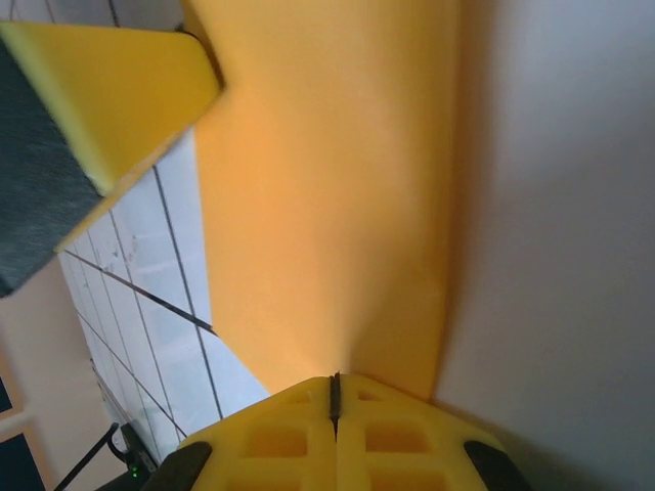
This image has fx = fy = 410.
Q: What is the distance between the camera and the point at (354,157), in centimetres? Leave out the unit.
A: 7.5
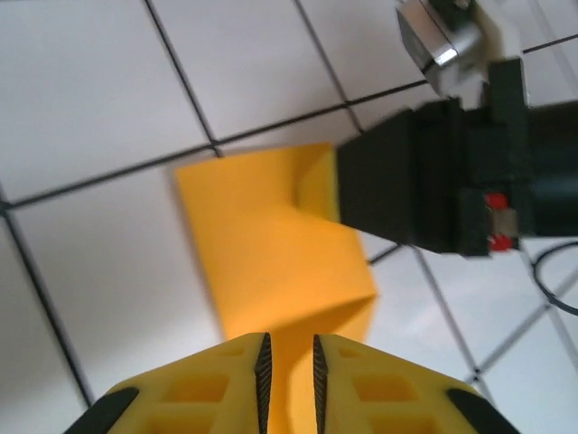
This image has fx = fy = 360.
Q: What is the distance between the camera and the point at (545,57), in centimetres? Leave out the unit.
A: 36.3
